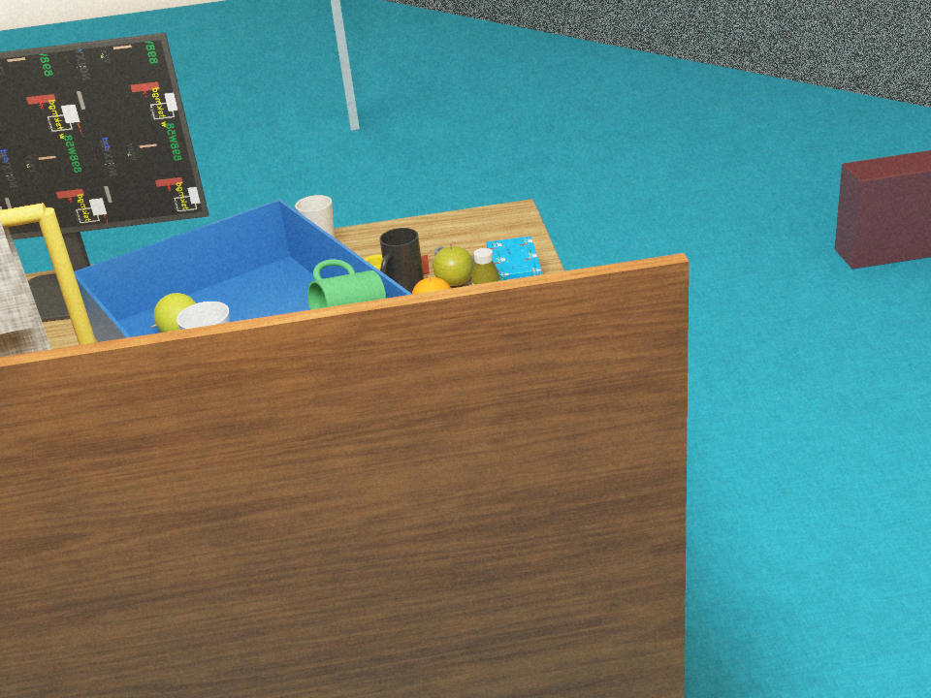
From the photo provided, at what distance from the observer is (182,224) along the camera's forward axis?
12.564ft

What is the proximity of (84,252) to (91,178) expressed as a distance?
0.545 feet

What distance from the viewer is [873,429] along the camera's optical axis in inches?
102.73

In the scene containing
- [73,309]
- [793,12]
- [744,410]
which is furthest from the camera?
[793,12]

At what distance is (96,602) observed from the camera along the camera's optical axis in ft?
4.704

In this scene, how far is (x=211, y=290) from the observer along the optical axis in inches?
84.31

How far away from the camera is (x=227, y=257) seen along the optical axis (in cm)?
214.9

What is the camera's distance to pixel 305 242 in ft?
6.968

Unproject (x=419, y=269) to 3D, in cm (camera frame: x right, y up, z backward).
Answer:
(-8.1, 14.0, -204.5)

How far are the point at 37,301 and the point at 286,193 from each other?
1.861 metres

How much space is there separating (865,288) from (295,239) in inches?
65.70

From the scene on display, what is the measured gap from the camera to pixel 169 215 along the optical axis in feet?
6.890

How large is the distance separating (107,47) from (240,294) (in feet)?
1.569

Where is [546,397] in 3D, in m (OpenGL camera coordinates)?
(0.094, -0.057, -1.363)

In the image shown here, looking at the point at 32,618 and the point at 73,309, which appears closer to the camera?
the point at 32,618

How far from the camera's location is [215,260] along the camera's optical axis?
2.138 metres

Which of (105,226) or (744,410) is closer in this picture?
(105,226)
